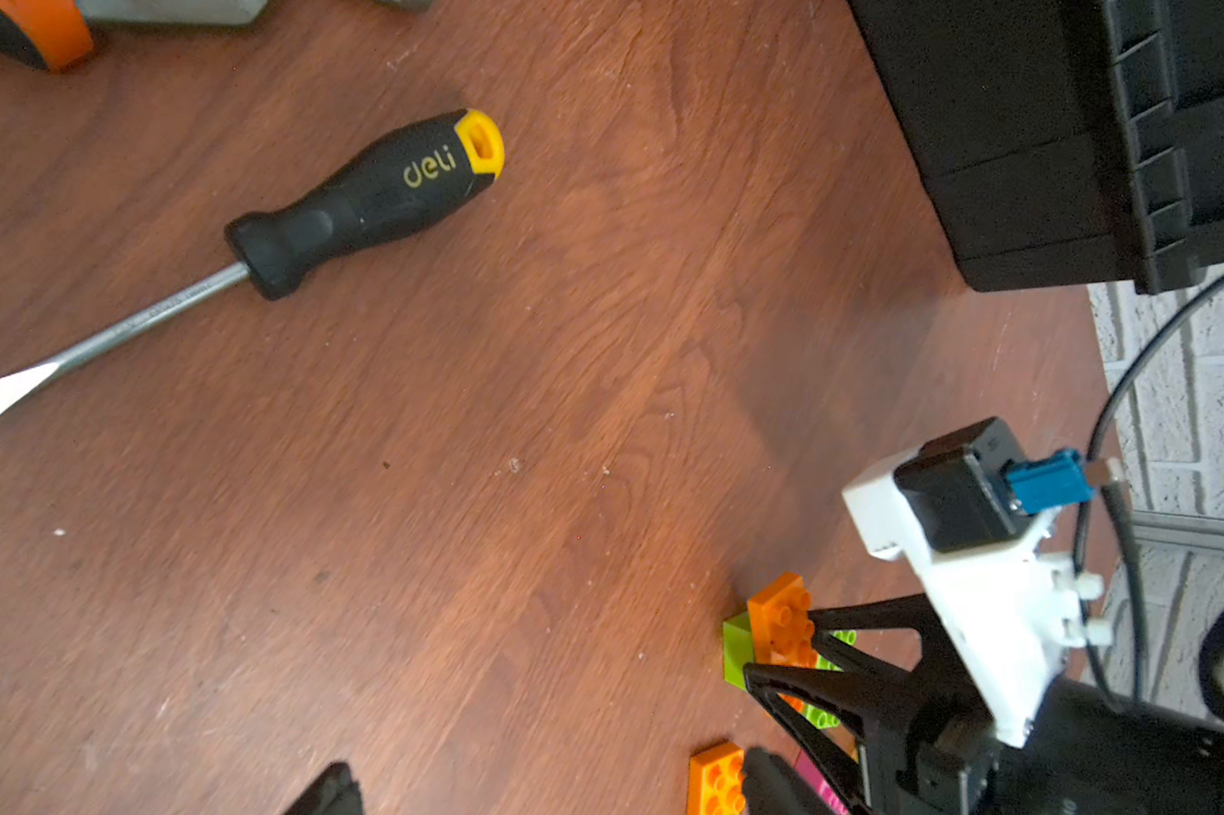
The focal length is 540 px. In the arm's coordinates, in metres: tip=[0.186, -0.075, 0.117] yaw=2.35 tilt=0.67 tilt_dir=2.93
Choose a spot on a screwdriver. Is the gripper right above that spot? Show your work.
Screwdriver: at (368, 200)
Where the gripper would land: (381, 582)
Gap right in the image ≈ -0.004 m
Gap up in the image ≈ 0.115 m
Image right, in the arm's axes = (cos(yaw), sin(yaw)) = (cos(2.35), sin(2.35)) = (-0.703, 0.711)
Image up, in the arm's axes = (-sin(yaw), cos(yaw)) = (-0.711, -0.703)
Move = gap right × image right + gap up × image up = -0.004 × (-0.703, 0.711) + 0.115 × (-0.711, -0.703) = (-0.079, -0.084) m
Goal = tip + move = (0.186, -0.075) + (-0.079, -0.084) = (0.107, -0.159) m
Distance to move = √((-0.079)² + (-0.084)²) = 0.115 m
Lined up (within 0.02 m)? 0.115 ≥ 0.02, so no
